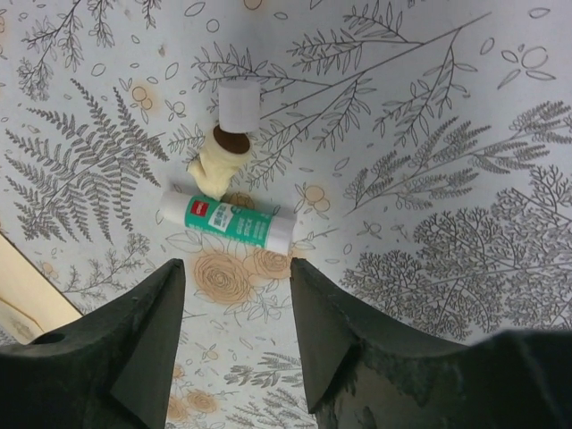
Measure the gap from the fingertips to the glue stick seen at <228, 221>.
0.063 meters
